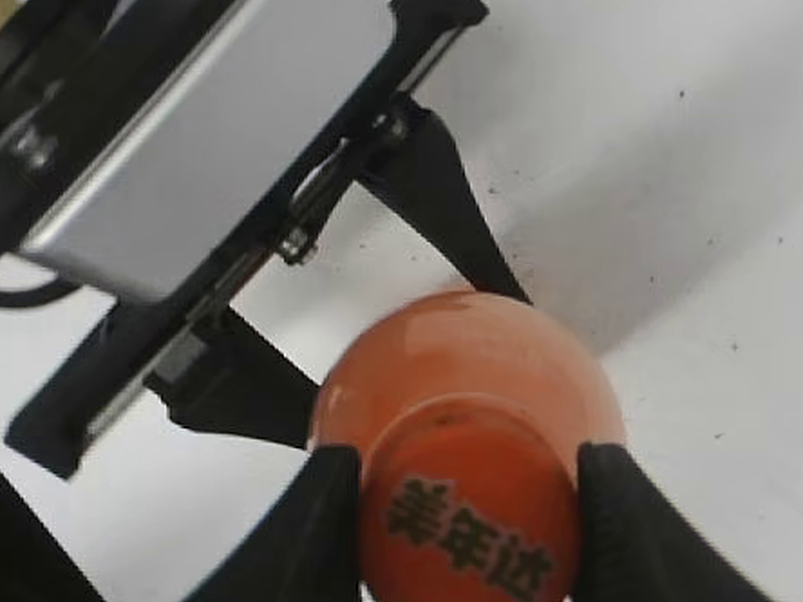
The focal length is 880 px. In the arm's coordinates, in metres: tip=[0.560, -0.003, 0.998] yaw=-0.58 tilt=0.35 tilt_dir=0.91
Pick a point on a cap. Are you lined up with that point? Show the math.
Cap: at (467, 543)
Spot straight below the gripper: (470, 516)
Offset right in the picture ≈ -0.002 m
Offset up in the picture ≈ -0.001 m
Picture right, in the arm's axes = (cos(yaw), sin(yaw)) = (cos(-0.58), sin(-0.58)) = (0.836, -0.548)
Picture up, in the arm's axes = (-sin(yaw), cos(yaw)) = (0.548, 0.836)
Move = offset right × picture right + offset up × picture up = -0.002 × (0.836, -0.548) + (-0.001) × (0.548, 0.836) = (-0.002, 0.000) m
Target = tip + move = (0.560, -0.003) + (-0.002, 0.000) = (0.558, -0.003) m
Distance to move = √((-0.002)² + 0.000²) = 0.002 m
Lined up (within 0.02 m)? 0.002 < 0.02, so yes
